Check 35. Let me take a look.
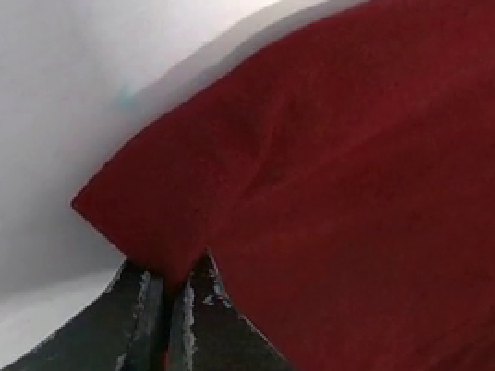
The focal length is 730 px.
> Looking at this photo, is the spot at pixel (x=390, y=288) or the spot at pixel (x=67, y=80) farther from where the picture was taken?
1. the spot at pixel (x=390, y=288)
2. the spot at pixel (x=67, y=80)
1
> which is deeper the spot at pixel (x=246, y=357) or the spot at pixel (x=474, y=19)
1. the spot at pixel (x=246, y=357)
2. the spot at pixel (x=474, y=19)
2
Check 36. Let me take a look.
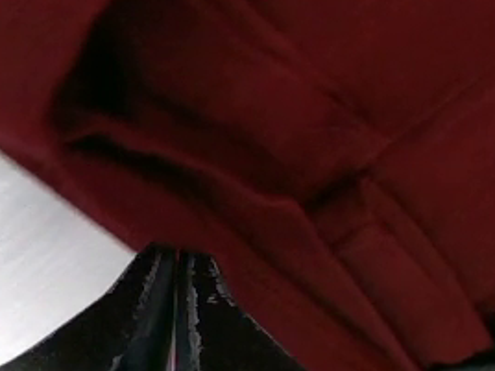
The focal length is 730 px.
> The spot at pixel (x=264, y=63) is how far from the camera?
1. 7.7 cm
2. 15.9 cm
2
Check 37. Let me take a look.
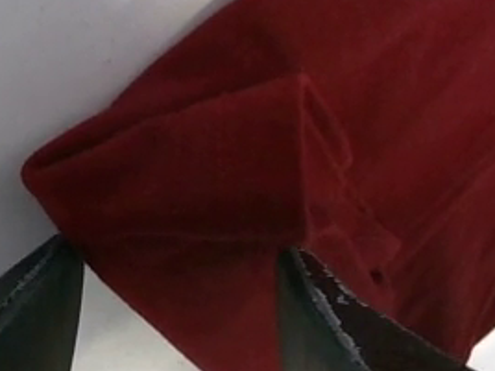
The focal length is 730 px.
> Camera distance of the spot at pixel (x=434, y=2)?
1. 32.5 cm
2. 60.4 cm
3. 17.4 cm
3
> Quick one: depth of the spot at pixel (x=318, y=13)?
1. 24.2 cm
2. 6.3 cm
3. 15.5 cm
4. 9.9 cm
3
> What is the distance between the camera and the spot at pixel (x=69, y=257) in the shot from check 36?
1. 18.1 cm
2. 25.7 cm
1
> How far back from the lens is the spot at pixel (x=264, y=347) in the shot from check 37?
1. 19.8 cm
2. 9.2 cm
1
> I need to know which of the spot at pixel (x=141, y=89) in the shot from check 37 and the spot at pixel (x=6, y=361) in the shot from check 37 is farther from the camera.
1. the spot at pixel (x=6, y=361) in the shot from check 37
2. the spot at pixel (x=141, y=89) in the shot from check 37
2
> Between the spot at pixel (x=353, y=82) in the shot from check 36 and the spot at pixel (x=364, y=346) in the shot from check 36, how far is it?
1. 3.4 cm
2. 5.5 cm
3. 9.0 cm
3
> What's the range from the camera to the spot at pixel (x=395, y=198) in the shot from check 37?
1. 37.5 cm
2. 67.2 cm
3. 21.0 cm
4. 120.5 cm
3
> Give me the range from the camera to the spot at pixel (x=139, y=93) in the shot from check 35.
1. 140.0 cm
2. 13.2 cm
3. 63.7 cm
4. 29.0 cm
2
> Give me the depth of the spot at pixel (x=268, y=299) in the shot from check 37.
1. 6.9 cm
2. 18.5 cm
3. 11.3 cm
2
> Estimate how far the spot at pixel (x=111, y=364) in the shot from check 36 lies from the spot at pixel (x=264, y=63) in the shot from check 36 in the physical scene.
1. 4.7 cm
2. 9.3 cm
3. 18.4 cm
2
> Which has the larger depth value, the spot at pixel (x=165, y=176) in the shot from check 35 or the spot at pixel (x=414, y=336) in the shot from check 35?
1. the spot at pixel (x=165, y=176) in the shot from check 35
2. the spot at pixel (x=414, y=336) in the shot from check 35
2
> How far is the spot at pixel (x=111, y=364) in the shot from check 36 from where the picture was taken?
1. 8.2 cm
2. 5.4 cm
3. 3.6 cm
1
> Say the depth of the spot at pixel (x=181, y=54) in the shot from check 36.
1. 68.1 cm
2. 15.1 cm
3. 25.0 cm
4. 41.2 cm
2
